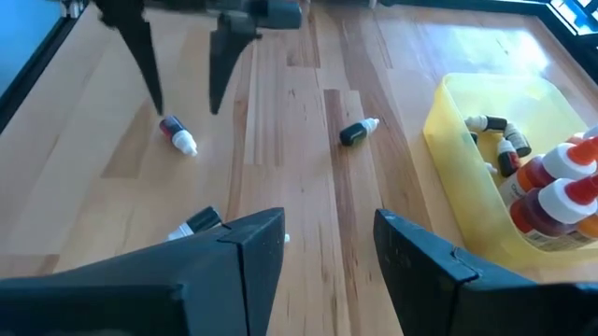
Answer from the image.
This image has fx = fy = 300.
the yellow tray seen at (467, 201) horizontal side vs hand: right
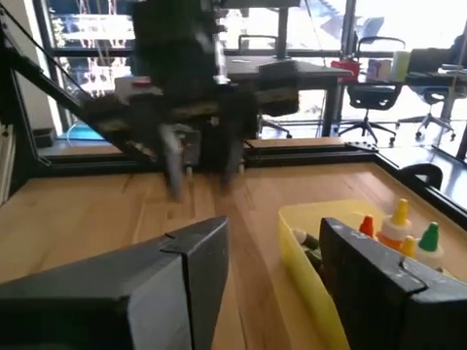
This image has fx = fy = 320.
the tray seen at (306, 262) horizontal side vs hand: right
